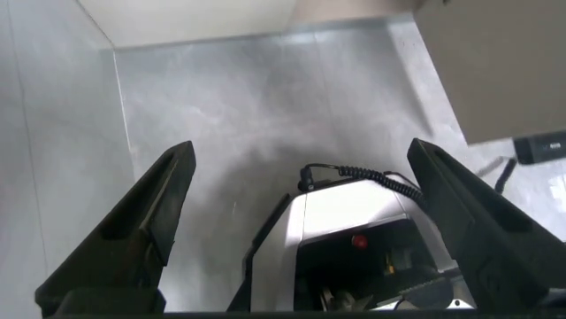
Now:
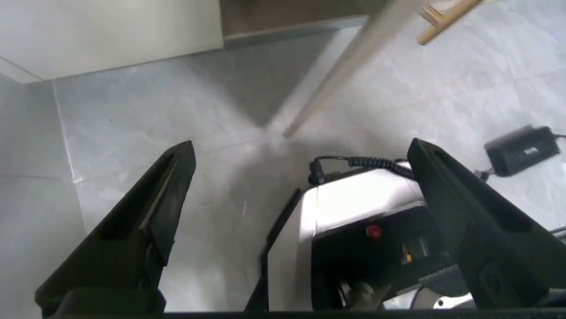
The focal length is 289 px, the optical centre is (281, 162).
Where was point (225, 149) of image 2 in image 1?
[274, 129]
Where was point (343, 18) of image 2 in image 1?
[393, 13]
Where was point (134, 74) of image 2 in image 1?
[191, 52]
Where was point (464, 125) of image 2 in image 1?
hidden
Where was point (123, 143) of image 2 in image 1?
[178, 117]
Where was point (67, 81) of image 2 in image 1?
[127, 53]
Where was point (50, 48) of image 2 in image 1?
[138, 15]
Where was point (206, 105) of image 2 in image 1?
[258, 87]
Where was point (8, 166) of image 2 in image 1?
[91, 126]
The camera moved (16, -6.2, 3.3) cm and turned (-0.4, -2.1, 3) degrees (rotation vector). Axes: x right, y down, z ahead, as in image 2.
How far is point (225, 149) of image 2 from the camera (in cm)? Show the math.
Match in image 1: (274, 129)
Lens distortion: small
With the camera's turn undone = (274, 129) rotated by (0.4, 2.1, -3) degrees = (283, 127)
Disparity in x = 283 - 225 = 58 px
Pixels from centre = 283 - 281 = 2 px
Depth = (focal length * move right - pixels from centre * move ahead) / disparity = (289 * 16 - 2 * 3.3) / 58 = (4624 - 6.6) / 58 = 4617.4 / 58 = 79.6 cm
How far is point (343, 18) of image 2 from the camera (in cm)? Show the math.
Match in image 1: (393, 13)
Lens distortion: small
With the camera's turn undone = (393, 13) rotated by (0.4, 2.1, -3) degrees = (398, 2)
Disparity in x = 398 - 343 = 55 px
Pixels from centre = 398 - 281 = 117 px
Depth = (focal length * move right - pixels from centre * move ahead) / disparity = (289 * 16 - 117 * 3.3) / 55 = (4624 - 386.1) / 55 = 4237.9 / 55 = 77.1 cm
